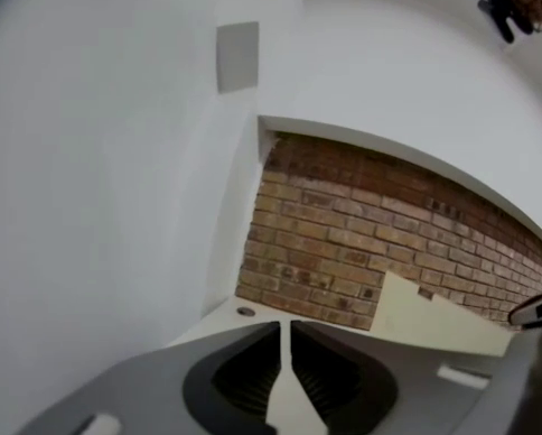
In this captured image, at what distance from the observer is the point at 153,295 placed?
0.37 metres

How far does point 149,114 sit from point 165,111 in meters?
0.04

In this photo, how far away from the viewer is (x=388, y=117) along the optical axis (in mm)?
458

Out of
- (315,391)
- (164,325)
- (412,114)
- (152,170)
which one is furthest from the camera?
(412,114)

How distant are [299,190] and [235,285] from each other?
1.498 feet

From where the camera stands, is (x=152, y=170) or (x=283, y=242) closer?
(x=152, y=170)

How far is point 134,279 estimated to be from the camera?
1.054 ft

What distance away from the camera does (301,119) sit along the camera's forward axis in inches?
20.47

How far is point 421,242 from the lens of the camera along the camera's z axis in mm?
522

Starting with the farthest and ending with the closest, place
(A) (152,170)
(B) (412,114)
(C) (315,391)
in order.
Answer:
1. (B) (412,114)
2. (A) (152,170)
3. (C) (315,391)

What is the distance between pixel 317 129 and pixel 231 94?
0.32 meters

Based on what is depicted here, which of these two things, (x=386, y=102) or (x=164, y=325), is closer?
(x=164, y=325)

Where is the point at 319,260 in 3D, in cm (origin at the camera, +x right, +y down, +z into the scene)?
(18.1, 15.8, 59.2)

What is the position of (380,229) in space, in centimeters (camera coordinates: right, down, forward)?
(41.2, 3.5, 56.5)

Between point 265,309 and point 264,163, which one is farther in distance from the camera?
point 264,163

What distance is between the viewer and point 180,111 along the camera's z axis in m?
0.38

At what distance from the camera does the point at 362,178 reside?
23.77 inches

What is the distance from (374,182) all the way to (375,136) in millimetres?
187

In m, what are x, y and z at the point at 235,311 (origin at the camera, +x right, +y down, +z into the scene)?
(-0.125, 0.317, 0.515)

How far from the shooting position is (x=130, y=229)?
312 mm

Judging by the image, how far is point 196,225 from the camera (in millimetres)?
476

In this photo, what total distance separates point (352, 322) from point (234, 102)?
0.90 m

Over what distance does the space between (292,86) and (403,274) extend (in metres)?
0.81
